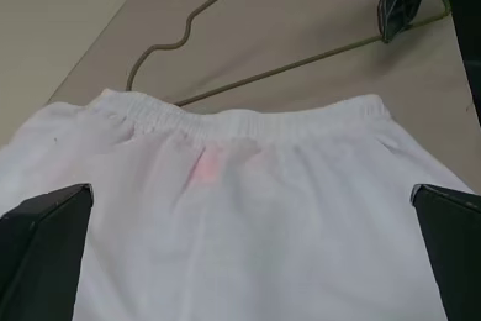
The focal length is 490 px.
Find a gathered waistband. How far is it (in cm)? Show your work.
Position in the image: (149, 112)
Opposite edges: (112, 114), (385, 119)
Size in the image = √((385 - 112)² + (119 - 114)²) = 273 px
True size ≈ 21.2 cm
Depth = focal length × true size / size in the image = 490 × 21.2 / 273 = 38.1 cm
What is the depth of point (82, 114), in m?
0.41
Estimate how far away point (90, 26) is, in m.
0.60
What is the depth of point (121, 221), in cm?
31.8
